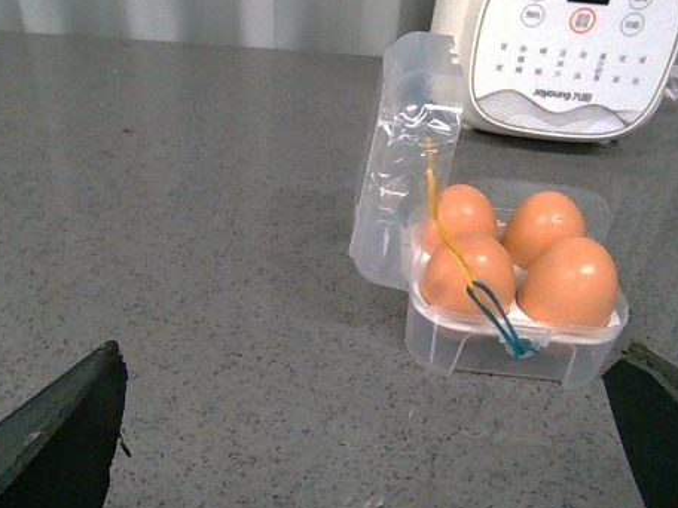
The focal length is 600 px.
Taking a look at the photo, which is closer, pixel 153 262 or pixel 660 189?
pixel 153 262

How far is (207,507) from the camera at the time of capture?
225mm

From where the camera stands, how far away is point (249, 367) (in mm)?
287

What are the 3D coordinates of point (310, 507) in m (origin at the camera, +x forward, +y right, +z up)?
(0.229, -0.011, -0.097)

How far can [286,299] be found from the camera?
332 mm

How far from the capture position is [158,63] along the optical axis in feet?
2.237

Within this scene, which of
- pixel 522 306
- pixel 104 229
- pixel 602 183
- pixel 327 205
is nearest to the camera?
pixel 522 306

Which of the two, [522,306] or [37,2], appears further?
[37,2]

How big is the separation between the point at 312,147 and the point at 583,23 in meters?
0.235

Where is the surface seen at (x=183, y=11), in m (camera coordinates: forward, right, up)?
(0.741, -0.199, 0.311)

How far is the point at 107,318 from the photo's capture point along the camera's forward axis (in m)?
0.308

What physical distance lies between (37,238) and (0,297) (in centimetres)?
6.0

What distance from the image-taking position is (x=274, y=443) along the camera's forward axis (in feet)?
0.827

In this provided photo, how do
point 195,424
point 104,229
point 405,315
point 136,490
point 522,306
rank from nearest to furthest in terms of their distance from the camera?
point 136,490, point 195,424, point 522,306, point 405,315, point 104,229

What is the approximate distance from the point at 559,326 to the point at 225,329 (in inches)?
6.43

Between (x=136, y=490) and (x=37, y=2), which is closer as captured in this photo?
(x=136, y=490)

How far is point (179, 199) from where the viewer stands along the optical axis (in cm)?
41.7

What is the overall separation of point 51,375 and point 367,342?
0.154 metres

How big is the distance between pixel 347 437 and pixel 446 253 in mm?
95

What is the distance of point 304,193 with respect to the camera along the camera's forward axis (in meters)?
0.438

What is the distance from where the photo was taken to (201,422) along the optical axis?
25.8cm

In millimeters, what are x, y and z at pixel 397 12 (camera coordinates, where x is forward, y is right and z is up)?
(739, 73, 303)

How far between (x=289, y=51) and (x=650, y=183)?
1.515 feet
